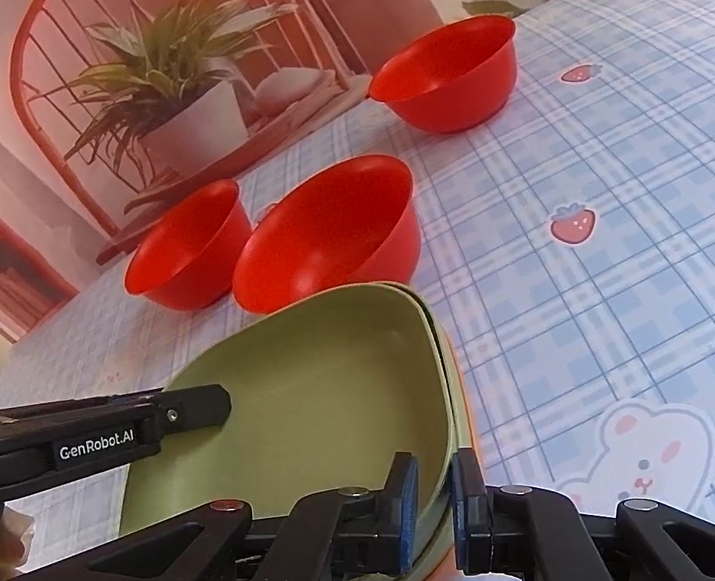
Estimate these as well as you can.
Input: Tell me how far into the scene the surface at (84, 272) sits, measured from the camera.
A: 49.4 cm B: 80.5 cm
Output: B
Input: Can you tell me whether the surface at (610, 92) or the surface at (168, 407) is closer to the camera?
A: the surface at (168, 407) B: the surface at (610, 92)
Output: A
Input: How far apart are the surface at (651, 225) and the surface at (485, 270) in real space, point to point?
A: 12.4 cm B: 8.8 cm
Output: B
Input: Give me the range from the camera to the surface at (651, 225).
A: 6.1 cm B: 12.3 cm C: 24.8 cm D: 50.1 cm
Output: C
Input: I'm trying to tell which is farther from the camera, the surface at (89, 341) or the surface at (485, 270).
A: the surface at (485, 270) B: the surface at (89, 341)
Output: B
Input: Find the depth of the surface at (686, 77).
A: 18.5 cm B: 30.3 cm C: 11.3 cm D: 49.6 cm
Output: B
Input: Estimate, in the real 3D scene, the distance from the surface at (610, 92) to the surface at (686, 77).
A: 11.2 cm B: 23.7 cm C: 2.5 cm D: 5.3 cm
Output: D
